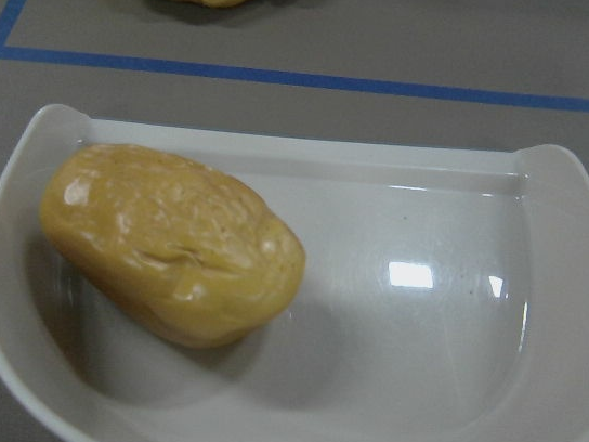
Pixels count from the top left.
- How far from the camera would you say the spot at pixel 575,167 is, in cm? Digits only.
= 23.0
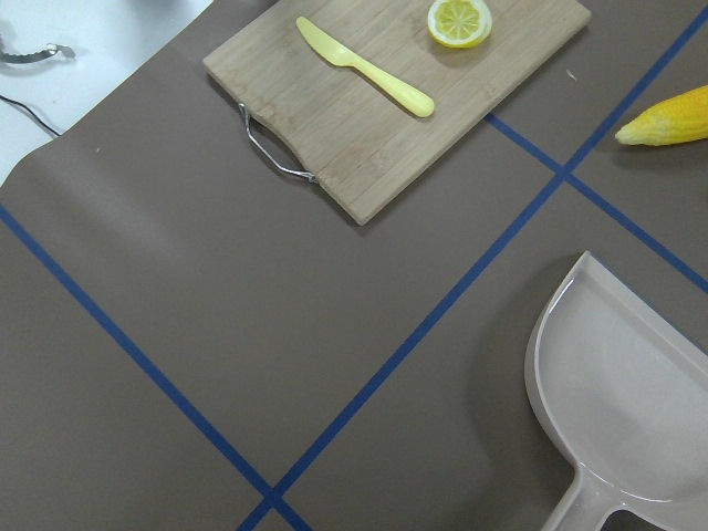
- How far from the camera would you say the spot at pixel 339,80 is, in cm? Digits only.
= 51.7
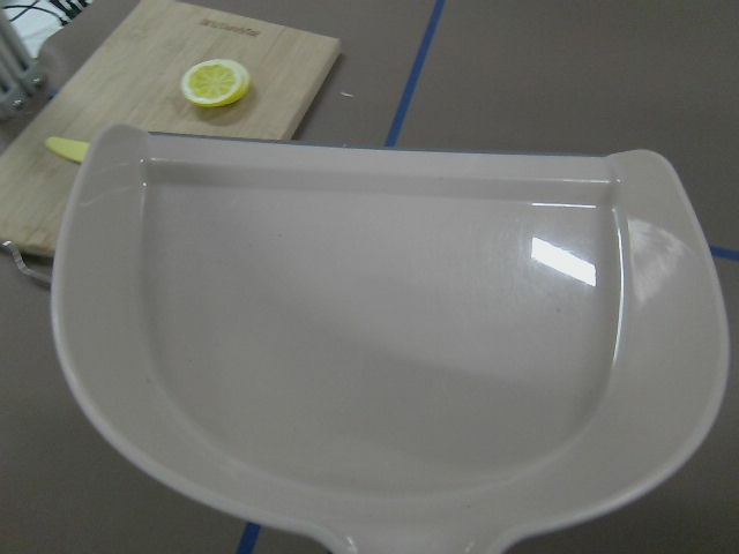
- How far from the camera would you say the spot at pixel 206,217 is, in cm? Digits only.
= 25.0
